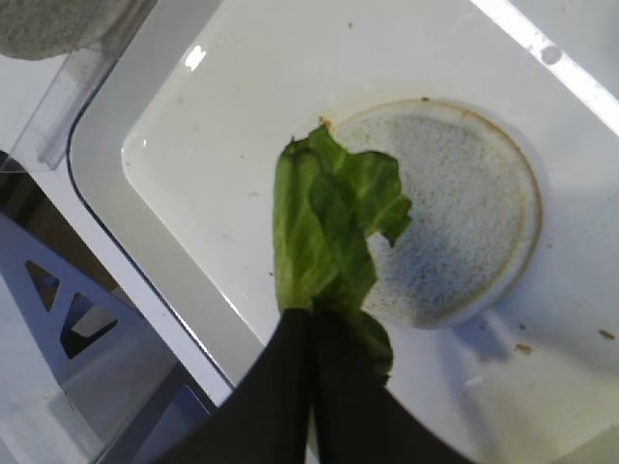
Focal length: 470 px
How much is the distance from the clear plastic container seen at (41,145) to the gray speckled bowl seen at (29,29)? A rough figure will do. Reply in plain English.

Just about 67 mm.

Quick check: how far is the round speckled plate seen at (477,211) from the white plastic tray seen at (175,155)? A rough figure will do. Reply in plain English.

Around 142 mm, point to point.

